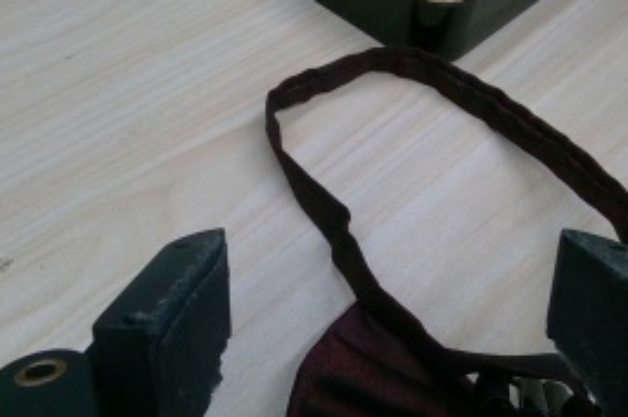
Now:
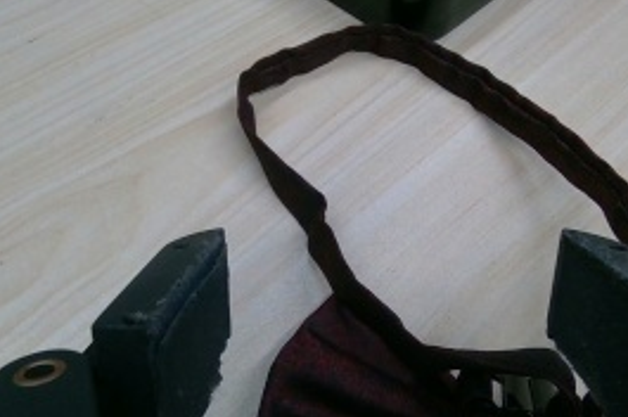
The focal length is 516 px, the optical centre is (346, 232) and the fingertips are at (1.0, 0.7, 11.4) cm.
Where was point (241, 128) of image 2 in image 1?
[268, 143]
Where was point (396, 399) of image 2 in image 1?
[418, 400]
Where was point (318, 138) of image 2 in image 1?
[341, 153]
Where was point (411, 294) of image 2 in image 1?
[430, 303]
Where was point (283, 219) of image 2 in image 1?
[308, 229]
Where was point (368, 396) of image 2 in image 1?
[391, 397]
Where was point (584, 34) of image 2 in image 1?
[594, 57]
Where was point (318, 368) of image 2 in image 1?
[344, 370]
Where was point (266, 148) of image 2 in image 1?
[292, 161]
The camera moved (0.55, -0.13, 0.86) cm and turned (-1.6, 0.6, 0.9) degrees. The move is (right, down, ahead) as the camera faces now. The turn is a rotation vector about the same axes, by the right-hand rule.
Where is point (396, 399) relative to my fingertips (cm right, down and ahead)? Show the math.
Match in image 1: (418, 400)
Lens distortion: small
Corrected for the turn = (418, 400) rotated by (1.6, -0.6, -0.9) degrees = (414, 383)
Shift in x = 414 - 396 = 18 px
Pixels from centre = 414 - 346 = 68 px
Depth = (focal length · move right - pixels from centre · move ahead) / shift = (516 · 0.55 - 68 · 0.86) / 18 = (283.8 - 58.48) / 18 = 225.32 / 18 = 12.5 cm
Right of the camera = (x - centre x) · depth / focal length = (396 - 346) · 12.5 / 516 = 1.2 cm
Down from the camera = (y - centre y) · depth / focal length = (399 - 232) · 12.5 / 516 = 4.0 cm
Offset = (right, down, depth) - fingertips = (1.2, 4.0, 12.5) - (1.0, 0.7, 11.4) = (0.2, 3.3, 1.1) cm
Would closing now pinch that exact spot? no
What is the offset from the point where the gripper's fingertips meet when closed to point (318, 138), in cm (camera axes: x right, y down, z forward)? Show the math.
Match in image 1: (341, 153)
Lens distortion: small
Corrected for the turn = (341, 153) rotated by (1.6, -0.6, -0.9) degrees = (334, 138)
Shift in x = 334 - 318 = 16 px
Pixels from centre = 334 - 346 = -12 px
Depth = (focal length · move right - pixels from centre · move ahead) / shift = (516 · 0.55 - (-12) · 0.86) / 16 = (283.8 - (-10.32)) / 16 = 294.12 / 16 = 18.4 cm
Right of the camera = (x - centre x) · depth / focal length = (318 - 346) · 18.4 / 516 = -1.0 cm
Down from the camera = (y - centre y) · depth / focal length = (138 - 232) · 18.4 / 516 = -3.4 cm
Offset = (right, down, depth) - fingertips = (-1.0, -3.4, 18.4) - (1.0, 0.7, 11.4) = (-2.0, -4.1, 7.0) cm
Would closing now pinch that exact spot? no
